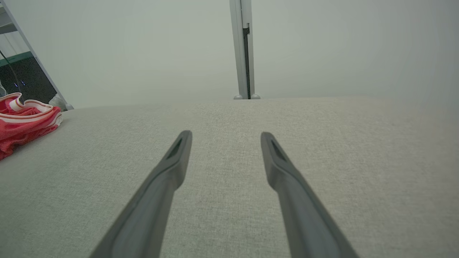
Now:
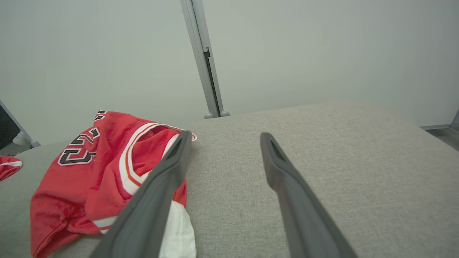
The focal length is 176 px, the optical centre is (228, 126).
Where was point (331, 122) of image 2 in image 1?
[388, 117]
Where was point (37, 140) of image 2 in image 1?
[72, 104]
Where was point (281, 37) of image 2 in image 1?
[332, 18]
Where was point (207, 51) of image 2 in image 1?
[247, 28]
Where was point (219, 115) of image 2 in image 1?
[249, 97]
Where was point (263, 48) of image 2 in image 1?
[309, 29]
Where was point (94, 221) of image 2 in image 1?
hidden
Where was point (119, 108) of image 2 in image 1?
[150, 80]
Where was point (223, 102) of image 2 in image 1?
[256, 85]
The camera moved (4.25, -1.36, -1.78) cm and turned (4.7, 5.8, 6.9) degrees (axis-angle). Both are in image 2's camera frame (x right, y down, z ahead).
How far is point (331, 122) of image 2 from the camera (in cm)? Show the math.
Same point in image 1: (388, 117)
Lens distortion: too large to triangulate
Depth ~ 34.5 cm
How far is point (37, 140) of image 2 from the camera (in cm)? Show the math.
Same point in image 1: (72, 104)
Lens distortion: too large to triangulate
Depth ~ 89.3 cm
